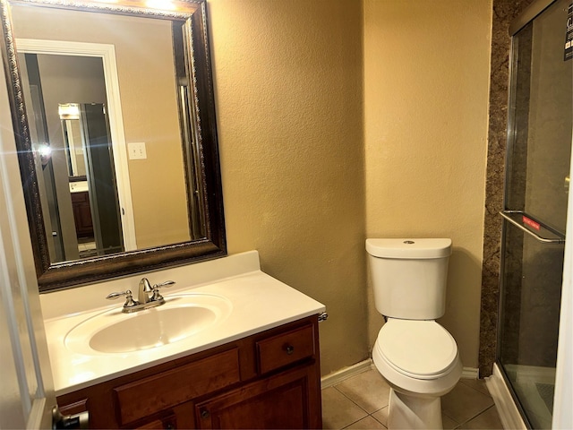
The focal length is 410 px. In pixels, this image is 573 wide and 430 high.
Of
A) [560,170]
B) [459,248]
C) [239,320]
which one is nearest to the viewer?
[239,320]

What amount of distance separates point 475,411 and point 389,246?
910 mm

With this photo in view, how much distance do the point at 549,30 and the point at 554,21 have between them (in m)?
0.06

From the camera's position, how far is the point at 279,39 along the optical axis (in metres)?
1.86

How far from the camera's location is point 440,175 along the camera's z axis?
2.14 meters

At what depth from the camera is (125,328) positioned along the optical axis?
1.49 m

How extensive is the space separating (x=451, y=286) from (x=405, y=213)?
0.47 metres

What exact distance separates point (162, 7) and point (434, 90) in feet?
4.32

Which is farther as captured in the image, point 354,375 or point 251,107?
point 354,375

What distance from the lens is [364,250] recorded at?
7.45ft

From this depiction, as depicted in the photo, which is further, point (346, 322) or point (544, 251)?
point (346, 322)

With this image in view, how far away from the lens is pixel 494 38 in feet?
6.49

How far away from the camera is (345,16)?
203cm

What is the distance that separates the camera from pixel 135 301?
157 cm

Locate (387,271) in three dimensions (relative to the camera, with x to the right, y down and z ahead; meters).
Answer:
(0.50, 0.28, 2.06)

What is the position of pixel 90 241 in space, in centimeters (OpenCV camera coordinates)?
(-73, 10, 155)

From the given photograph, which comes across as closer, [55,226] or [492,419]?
[55,226]

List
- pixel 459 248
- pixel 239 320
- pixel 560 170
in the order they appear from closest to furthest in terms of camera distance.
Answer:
pixel 239 320
pixel 560 170
pixel 459 248

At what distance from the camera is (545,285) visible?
1.85 meters

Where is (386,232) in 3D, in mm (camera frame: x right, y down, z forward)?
(540, 95, 2236)

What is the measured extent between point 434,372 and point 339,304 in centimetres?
70

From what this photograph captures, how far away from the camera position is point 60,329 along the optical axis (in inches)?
55.3

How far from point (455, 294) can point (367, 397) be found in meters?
0.72
